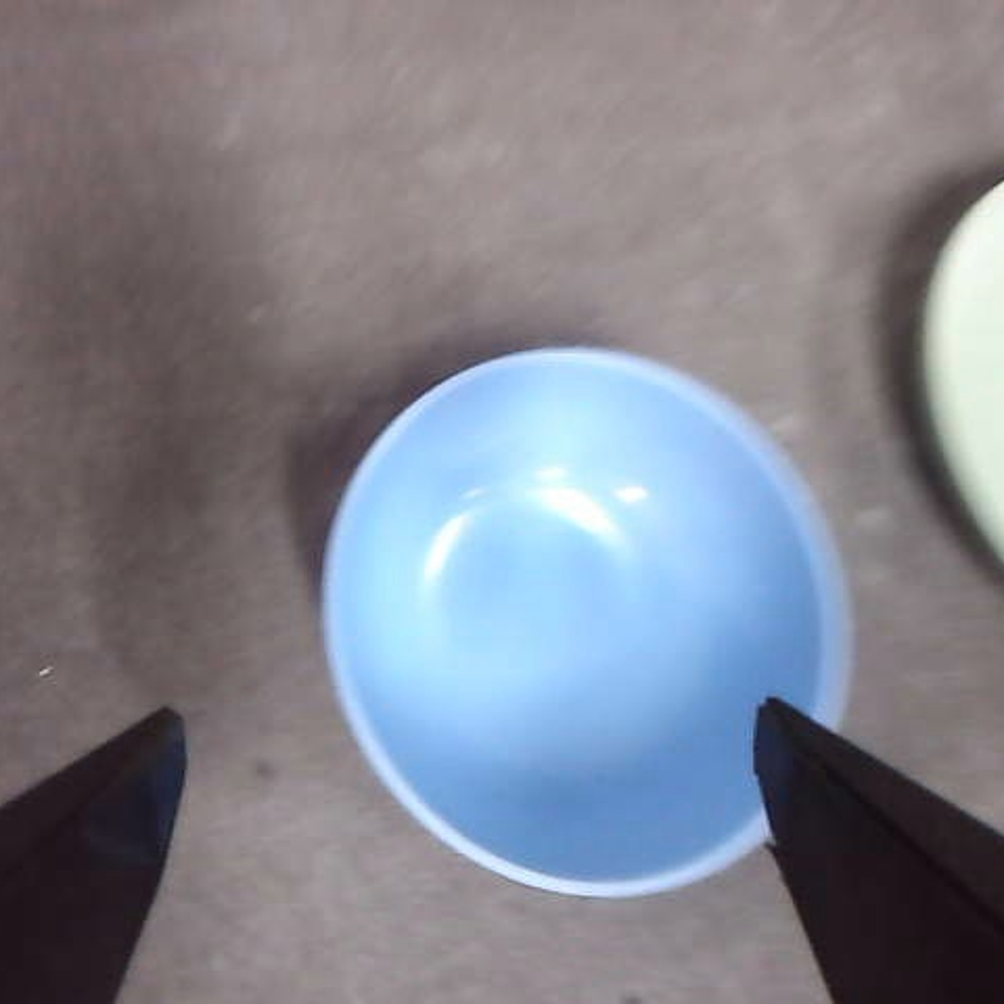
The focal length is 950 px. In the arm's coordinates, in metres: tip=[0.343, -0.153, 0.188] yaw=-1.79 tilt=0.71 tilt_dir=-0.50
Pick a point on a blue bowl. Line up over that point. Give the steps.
Blue bowl: pixel (584, 615)
Where the gripper would land: (380, 769)
Error right in the image ≈ 0.066 m
Error up in the image ≈ 0.045 m
Image right, in the arm's axes = (cos(yaw), sin(yaw)) = (cos(-1.79), sin(-1.79)) = (-0.217, -0.976)
Image up, in the arm's axes = (-sin(yaw), cos(yaw)) = (0.976, -0.217)
Move = error right × image right + error up × image up = 0.066 × (-0.217, -0.976) + 0.045 × (0.976, -0.217) = (0.030, -0.074) m
Target = tip + move = (0.343, -0.153) + (0.030, -0.074) = (0.373, -0.227) m
Length of the move = √(0.030² + (-0.074)²) = 0.080 m
Lined up before moving (within 0.02 m)? 0.080 ≥ 0.02, so no
